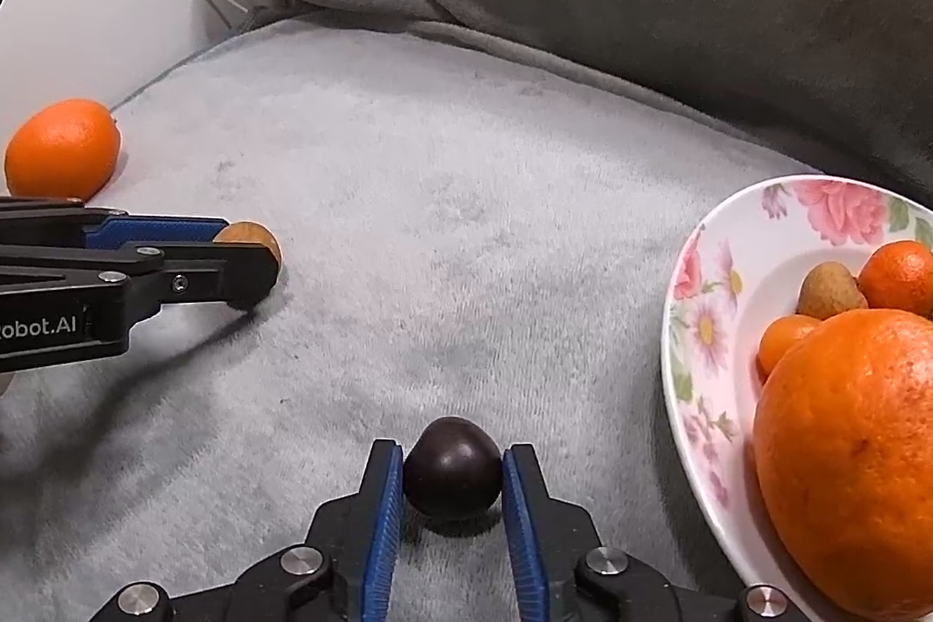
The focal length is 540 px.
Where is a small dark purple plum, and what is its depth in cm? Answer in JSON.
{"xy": [454, 463], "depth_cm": 12.0}
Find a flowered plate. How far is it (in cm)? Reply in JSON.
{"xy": [749, 254], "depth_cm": 14.9}
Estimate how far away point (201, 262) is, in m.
0.149
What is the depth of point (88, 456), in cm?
14.5
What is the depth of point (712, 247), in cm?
14.4
